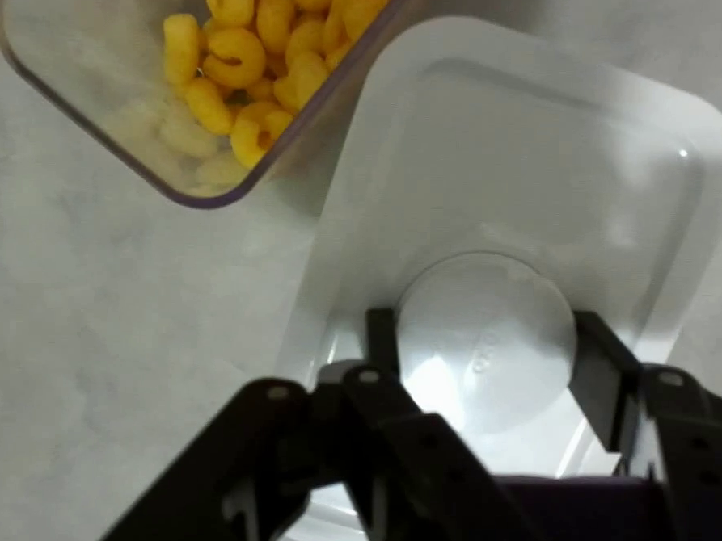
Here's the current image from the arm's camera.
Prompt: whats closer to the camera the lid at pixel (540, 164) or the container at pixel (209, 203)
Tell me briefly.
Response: The lid is closer to the camera.

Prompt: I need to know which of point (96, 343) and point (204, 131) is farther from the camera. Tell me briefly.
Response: Point (96, 343).

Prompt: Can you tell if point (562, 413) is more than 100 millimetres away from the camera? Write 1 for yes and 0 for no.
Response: 1

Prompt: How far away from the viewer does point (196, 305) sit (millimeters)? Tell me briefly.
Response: Looks like 381 millimetres.

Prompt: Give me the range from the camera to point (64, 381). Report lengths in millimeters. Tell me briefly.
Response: 398 millimetres from the camera.

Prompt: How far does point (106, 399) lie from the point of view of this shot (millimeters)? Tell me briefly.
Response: It's 399 millimetres away.

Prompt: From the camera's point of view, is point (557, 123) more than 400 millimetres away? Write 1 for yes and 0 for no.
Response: 0

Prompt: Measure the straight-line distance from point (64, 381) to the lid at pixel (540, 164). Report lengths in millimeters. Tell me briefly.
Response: Roughly 354 millimetres in a straight line.

